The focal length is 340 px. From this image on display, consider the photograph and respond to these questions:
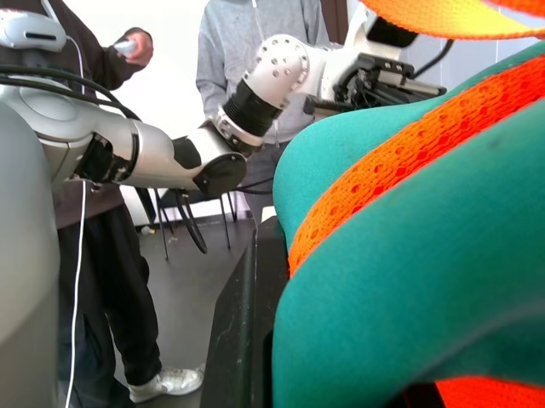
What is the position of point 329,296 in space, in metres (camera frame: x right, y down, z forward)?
(0.009, 0.014, 0.050)

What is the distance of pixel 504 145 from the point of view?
46 mm

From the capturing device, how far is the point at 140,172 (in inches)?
12.78

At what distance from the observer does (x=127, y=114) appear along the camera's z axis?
32.5cm

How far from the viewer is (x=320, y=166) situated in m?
0.080

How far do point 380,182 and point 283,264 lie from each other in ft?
0.083

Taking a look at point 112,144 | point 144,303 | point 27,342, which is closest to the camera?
point 27,342

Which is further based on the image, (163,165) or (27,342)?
(163,165)

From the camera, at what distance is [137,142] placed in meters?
0.313

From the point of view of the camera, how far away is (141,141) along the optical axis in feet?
1.036

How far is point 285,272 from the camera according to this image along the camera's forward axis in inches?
2.63

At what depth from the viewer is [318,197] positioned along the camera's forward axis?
74mm

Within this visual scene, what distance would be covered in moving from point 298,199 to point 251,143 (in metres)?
0.312

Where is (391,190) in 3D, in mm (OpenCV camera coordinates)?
(19, -2, 51)

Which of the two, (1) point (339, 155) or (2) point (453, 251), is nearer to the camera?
(2) point (453, 251)

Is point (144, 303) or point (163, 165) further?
point (144, 303)

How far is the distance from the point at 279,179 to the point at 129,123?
269mm

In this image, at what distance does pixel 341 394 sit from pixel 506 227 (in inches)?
1.35

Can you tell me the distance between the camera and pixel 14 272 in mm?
199

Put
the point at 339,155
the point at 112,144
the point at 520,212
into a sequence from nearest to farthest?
the point at 520,212
the point at 339,155
the point at 112,144

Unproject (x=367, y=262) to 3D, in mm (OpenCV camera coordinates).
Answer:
(14, 9, 48)

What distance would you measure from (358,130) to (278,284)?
0.139 ft
